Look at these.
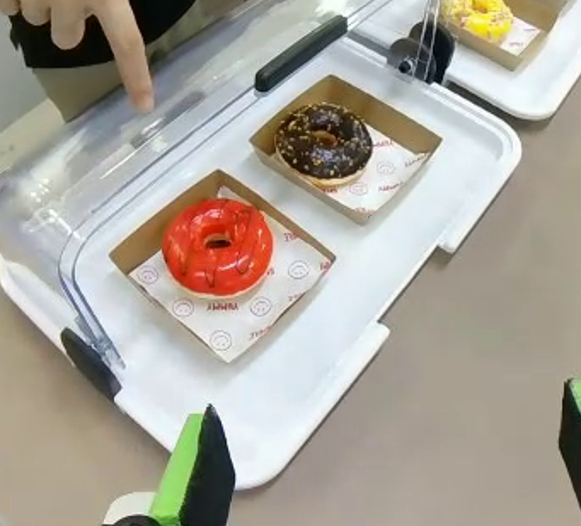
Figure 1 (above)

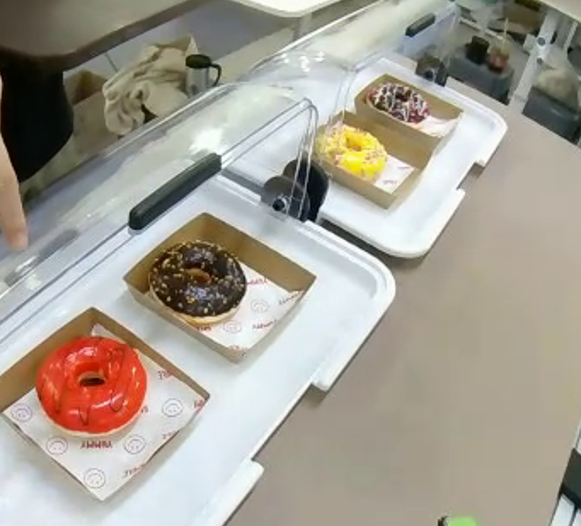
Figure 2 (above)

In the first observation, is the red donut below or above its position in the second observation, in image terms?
above
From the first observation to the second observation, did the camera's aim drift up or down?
up
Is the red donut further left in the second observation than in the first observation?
yes
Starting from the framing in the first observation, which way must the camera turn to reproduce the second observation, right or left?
right
